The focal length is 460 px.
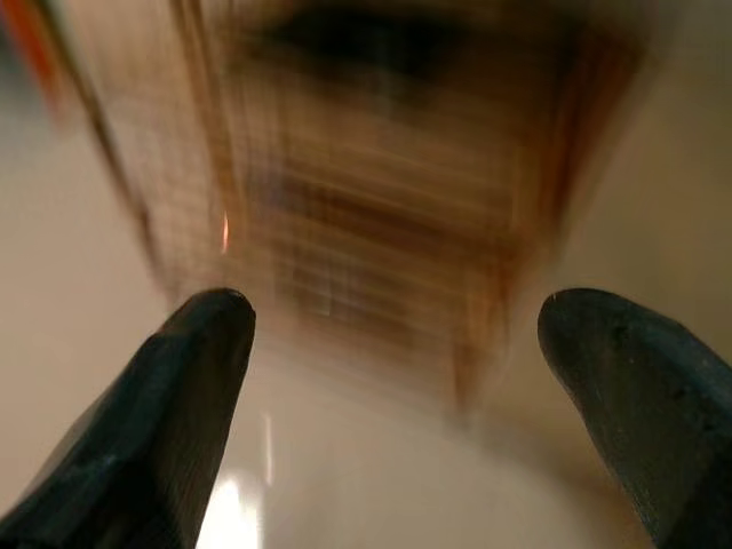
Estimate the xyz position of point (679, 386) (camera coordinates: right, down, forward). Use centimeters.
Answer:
(4.4, 1.6, 6.4)

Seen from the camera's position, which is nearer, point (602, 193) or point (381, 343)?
point (602, 193)

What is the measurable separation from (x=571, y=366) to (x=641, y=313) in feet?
0.063

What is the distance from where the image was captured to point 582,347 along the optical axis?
8.6 cm

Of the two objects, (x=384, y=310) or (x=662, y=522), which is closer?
(x=662, y=522)

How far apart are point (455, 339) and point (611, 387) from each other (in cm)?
73.4

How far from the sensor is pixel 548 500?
0.811 m

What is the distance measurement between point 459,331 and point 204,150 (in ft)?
1.752

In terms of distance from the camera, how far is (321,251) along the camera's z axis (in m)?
0.831

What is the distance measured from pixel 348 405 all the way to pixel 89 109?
650 mm

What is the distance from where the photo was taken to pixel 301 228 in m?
0.828

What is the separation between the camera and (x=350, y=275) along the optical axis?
82.7 centimetres

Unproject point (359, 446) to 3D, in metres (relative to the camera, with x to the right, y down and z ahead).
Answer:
(-0.013, 0.318, 0.830)

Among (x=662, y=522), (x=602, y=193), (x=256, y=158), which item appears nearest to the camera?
(x=662, y=522)

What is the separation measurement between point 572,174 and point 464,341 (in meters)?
0.443

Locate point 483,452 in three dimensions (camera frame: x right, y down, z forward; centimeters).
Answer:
(21.3, 33.4, 84.5)

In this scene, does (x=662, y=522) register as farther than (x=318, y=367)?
No

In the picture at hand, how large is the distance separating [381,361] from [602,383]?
0.864 meters

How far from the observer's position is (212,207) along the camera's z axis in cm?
84.7

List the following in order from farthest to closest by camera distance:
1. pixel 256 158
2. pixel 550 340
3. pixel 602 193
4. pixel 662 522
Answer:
pixel 256 158
pixel 602 193
pixel 550 340
pixel 662 522

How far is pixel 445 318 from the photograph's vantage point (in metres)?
0.796

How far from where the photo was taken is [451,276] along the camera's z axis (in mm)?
775

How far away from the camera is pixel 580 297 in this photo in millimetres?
92
